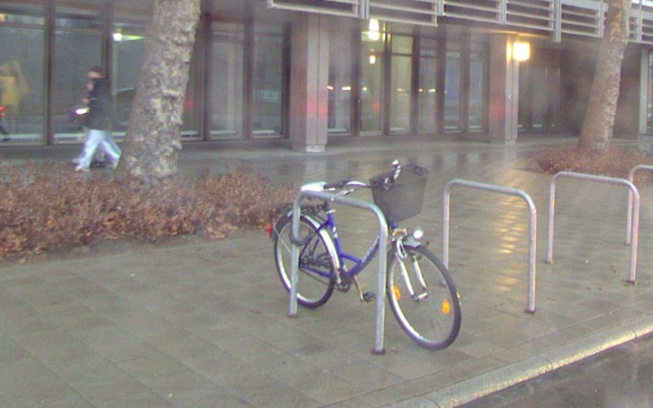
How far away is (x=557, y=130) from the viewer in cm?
2813

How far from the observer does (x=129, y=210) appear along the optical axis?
717 cm

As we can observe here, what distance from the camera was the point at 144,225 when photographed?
23.5 ft

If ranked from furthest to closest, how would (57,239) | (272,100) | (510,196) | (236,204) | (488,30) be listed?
1. (272,100)
2. (488,30)
3. (510,196)
4. (236,204)
5. (57,239)

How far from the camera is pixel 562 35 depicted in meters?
22.8

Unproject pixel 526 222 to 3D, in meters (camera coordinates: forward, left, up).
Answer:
(8.92, -2.39, -0.21)

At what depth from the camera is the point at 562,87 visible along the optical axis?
28.2 meters

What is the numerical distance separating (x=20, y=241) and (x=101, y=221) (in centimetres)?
98

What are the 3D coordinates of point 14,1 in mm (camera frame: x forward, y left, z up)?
(15455, 6428, 4032)

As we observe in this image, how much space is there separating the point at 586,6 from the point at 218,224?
18.1 m

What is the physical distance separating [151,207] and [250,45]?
54.0 ft

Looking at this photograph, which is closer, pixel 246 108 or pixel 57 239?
pixel 57 239

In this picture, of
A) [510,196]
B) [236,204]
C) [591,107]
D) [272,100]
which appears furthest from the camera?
[272,100]

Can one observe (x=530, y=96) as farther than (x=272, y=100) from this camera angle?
Yes

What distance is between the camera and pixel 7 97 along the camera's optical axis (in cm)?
3203

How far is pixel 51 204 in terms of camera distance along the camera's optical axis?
770cm

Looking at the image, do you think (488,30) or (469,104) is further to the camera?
(469,104)

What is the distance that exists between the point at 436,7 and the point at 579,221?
9.24m

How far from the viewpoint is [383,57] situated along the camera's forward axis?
22.0 metres

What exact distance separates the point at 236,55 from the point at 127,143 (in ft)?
36.1

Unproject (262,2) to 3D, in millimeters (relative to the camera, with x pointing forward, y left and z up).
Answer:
(16071, 1393, 4215)

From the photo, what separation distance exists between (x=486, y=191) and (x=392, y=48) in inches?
446

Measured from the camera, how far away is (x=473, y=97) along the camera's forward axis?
27.5 meters
